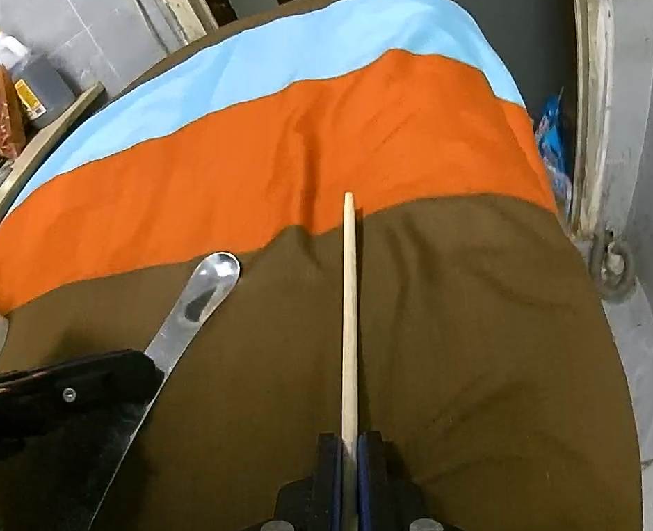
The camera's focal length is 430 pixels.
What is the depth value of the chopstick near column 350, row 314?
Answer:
Roughly 14.9 centimeters.
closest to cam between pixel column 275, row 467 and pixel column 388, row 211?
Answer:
Pixel column 275, row 467.
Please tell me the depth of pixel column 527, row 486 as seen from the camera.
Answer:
Roughly 9.8 centimeters.
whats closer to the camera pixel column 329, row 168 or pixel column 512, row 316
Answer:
Pixel column 512, row 316.
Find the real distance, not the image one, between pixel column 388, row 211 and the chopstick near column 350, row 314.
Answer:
Roughly 5.7 centimeters.
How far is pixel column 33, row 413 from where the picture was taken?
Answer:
Roughly 10.2 centimeters.
